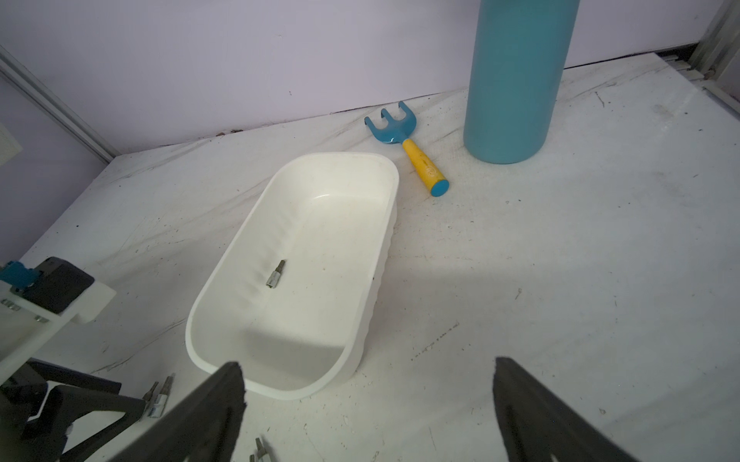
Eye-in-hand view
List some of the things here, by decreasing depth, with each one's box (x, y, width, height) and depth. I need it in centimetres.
- blue yellow toy rake: [364, 101, 85, 96]; 39.9 cm
- white plastic tray: [186, 153, 213, 247]; 29.5 cm
- teal bottle: [463, 0, 116, 164]; 23.8 cm

